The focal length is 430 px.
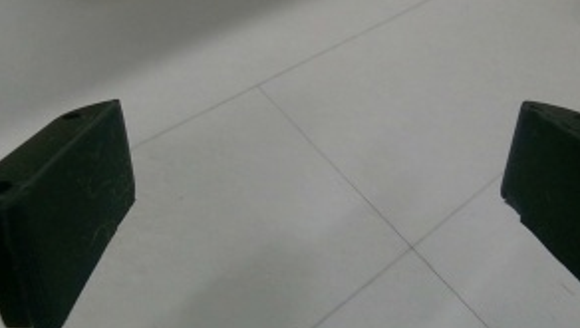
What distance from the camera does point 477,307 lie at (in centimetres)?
13.9

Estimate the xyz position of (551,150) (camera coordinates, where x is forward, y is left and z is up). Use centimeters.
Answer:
(8.2, -5.0, 0.3)

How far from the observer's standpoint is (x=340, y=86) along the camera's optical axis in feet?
0.619

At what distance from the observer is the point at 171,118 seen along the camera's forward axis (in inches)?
6.84

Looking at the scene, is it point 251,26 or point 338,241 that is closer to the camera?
point 338,241

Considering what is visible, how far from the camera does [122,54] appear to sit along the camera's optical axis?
0.633 ft

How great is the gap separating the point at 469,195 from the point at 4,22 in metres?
0.221

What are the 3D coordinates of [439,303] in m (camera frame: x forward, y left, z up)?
(0.139, -0.048, -0.045)

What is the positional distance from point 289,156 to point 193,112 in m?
0.044

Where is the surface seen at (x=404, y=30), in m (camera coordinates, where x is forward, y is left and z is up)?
(0.212, -0.056, 0.066)

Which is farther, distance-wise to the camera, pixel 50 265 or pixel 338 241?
pixel 338 241

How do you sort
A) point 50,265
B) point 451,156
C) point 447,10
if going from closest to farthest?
point 50,265 → point 451,156 → point 447,10

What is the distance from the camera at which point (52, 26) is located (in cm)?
20.2

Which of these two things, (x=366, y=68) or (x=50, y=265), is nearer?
(x=50, y=265)

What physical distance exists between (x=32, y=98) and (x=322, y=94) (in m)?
0.120

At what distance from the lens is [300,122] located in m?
0.176

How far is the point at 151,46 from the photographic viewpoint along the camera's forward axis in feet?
0.645

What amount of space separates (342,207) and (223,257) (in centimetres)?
4.5

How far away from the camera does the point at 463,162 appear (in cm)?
17.0

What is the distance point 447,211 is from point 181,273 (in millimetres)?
96

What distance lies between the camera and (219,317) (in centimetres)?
13.3

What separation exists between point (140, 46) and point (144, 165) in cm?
6.7

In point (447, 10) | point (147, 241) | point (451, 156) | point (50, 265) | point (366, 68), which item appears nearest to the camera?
point (50, 265)
